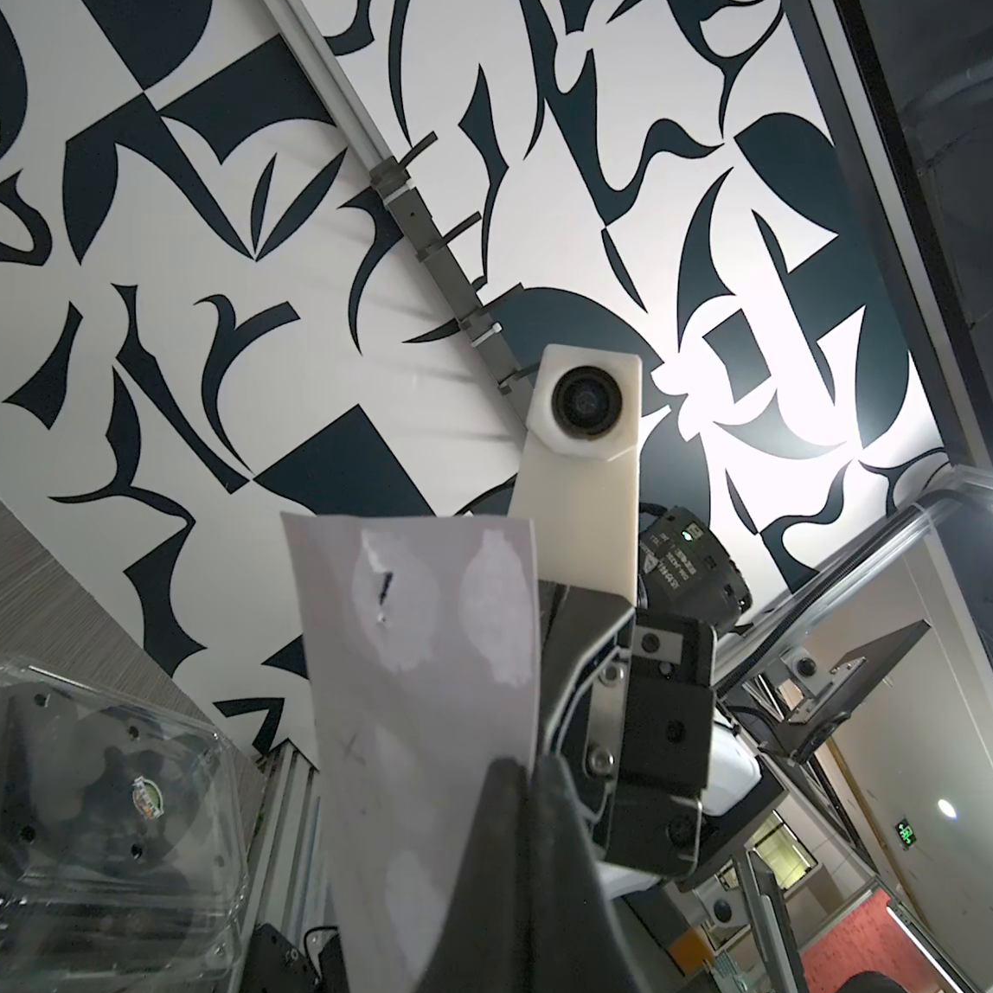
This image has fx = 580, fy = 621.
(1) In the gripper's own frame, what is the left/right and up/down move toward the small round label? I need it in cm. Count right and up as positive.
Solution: [-22.5, -23.9]
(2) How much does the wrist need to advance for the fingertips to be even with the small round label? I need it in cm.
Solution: 16.8
